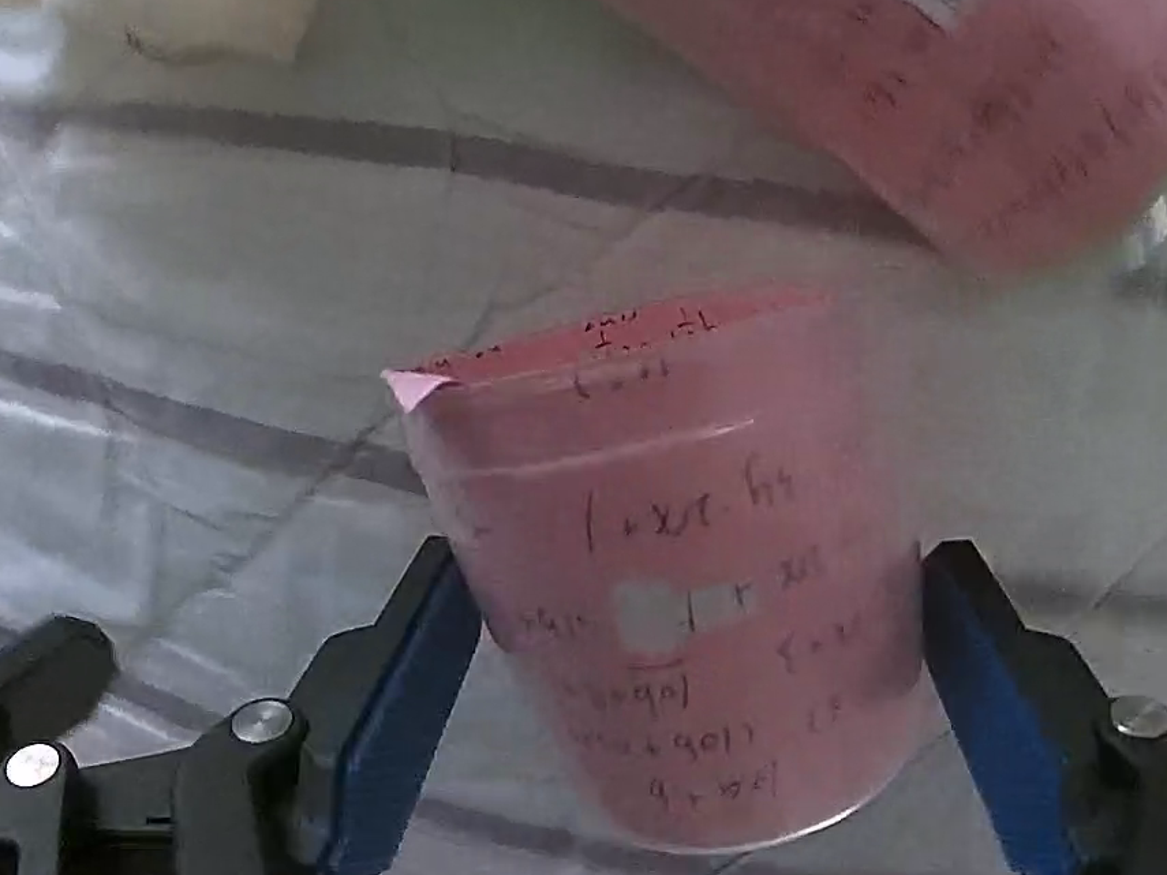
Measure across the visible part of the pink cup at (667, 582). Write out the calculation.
Actual span ≈ 5.5 cm
Opposite edges: (490, 630), (899, 521)
Span in pixels = √((899 − 490)² + (630 − 521)²) = 423 px
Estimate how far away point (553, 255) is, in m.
0.150
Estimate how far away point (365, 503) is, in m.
0.151
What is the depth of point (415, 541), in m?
0.151
